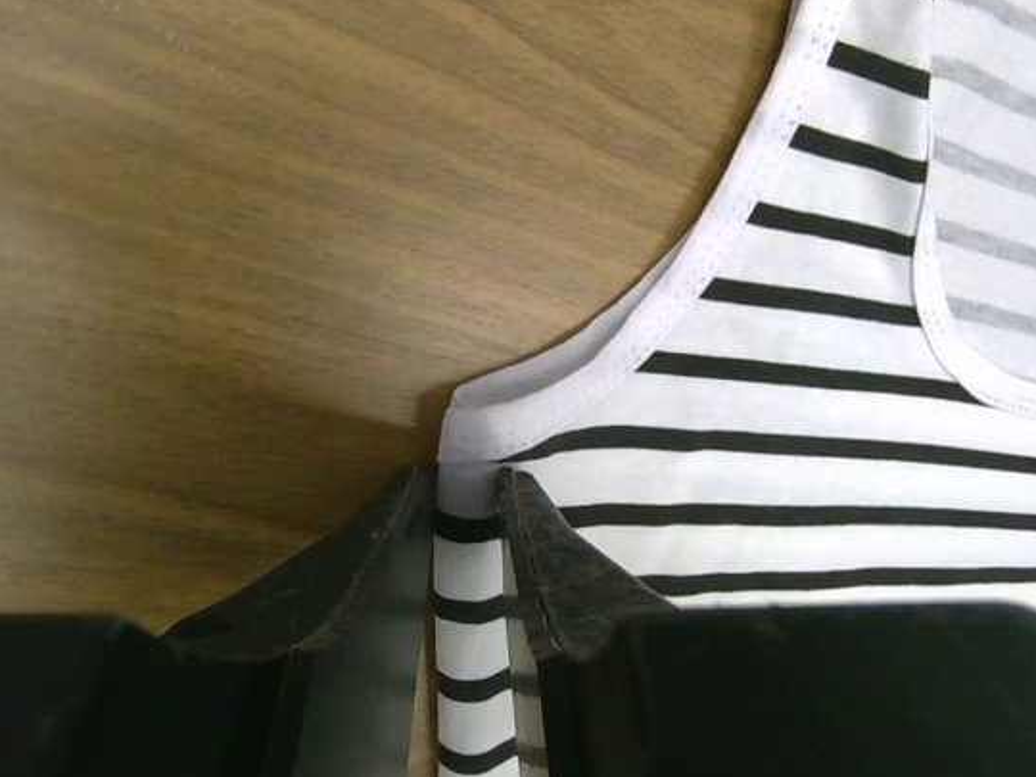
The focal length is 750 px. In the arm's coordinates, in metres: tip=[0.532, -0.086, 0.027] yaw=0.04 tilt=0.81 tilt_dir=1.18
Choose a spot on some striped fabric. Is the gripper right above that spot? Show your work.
Striped fabric: pixel (833, 411)
Spot straight below the gripper: (460, 480)
Gap right in the picture ~ 0.100 m
Gap up in the picture ~ 0.005 m
Picture right, in the arm's axes = (cos(yaw), sin(yaw)) = (cos(0.04), sin(0.04)) = (0.999, 0.040)
Picture up, in the arm's axes = (-sin(yaw), cos(yaw)) = (-0.040, 0.999)
Move = gap right * picture right + gap up * picture up = 0.100 * (0.999, 0.040) + 0.005 * (-0.040, 0.999) = (0.100, 0.009) m
Target = tip + move = (0.532, -0.086) + (0.100, 0.009) = (0.632, -0.077) m
Length of the move = sqrt(0.100**2 + 0.009**2) = 0.100 m
Lined up (within 0.02 m)? 0.100 >= 0.02, so no
